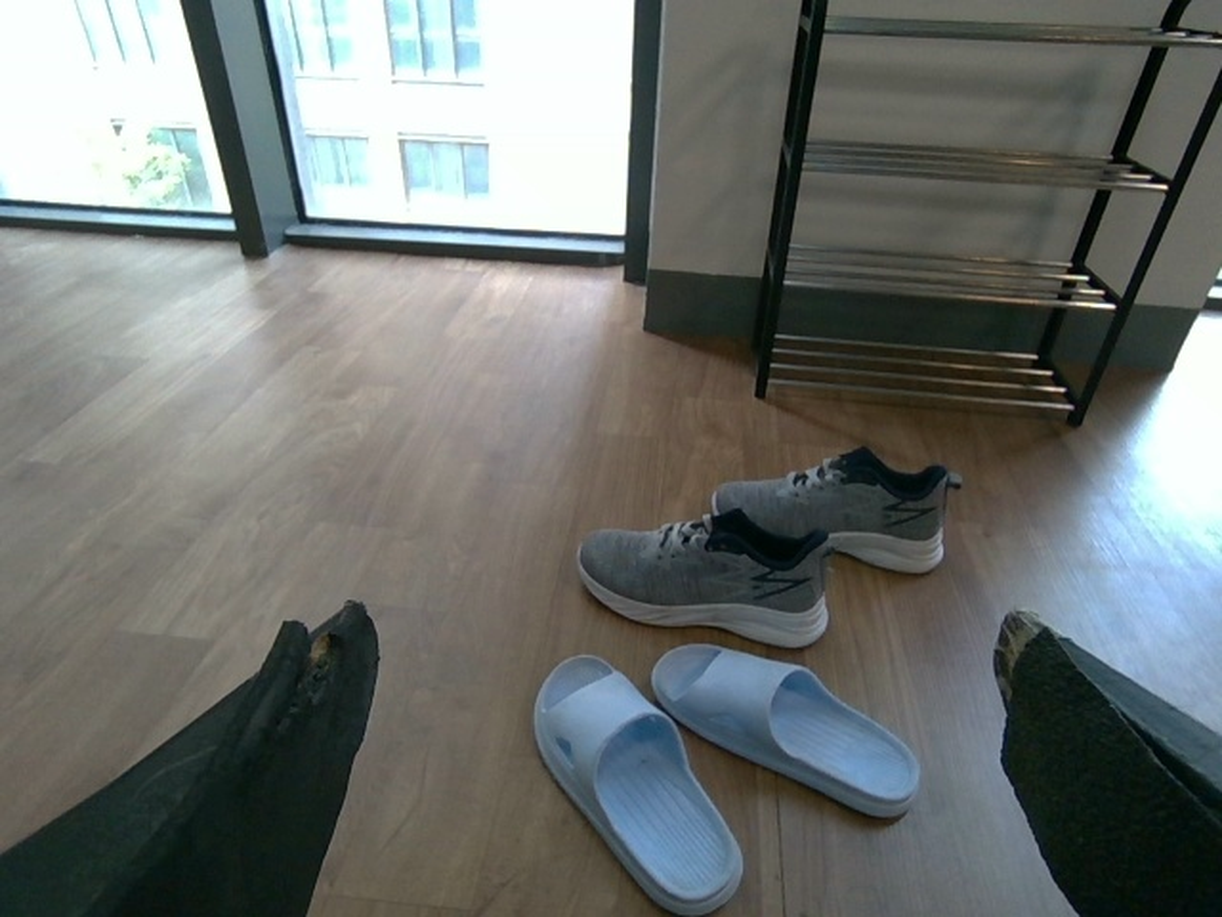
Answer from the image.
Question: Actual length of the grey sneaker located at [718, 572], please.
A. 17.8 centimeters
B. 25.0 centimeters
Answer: B. 25.0 centimeters

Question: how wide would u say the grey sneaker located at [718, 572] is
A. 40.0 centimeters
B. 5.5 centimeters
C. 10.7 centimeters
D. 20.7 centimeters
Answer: C. 10.7 centimeters

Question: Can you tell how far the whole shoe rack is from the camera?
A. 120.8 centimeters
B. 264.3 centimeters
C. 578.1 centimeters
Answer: A. 120.8 centimeters

